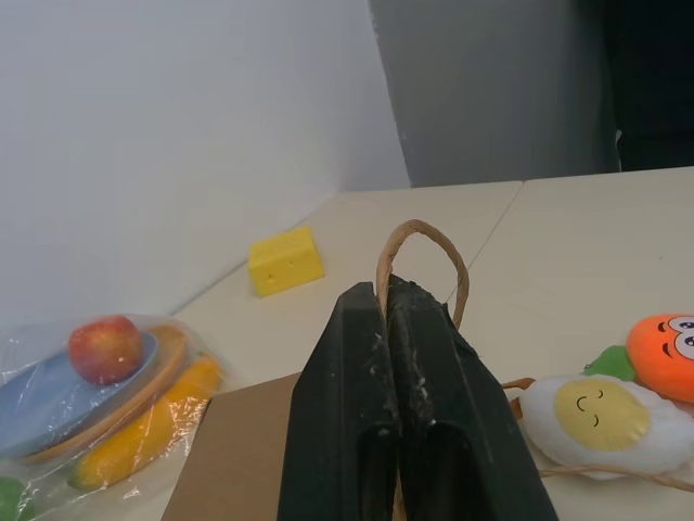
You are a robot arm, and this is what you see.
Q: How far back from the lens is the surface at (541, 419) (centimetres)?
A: 27.0 cm
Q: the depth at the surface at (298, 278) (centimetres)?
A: 62.5 cm
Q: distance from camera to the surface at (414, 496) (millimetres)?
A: 62 mm
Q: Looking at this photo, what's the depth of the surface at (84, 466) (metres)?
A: 0.351 m
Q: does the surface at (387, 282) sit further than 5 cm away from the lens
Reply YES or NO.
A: YES
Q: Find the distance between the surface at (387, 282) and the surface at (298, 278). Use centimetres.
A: 54.5 cm
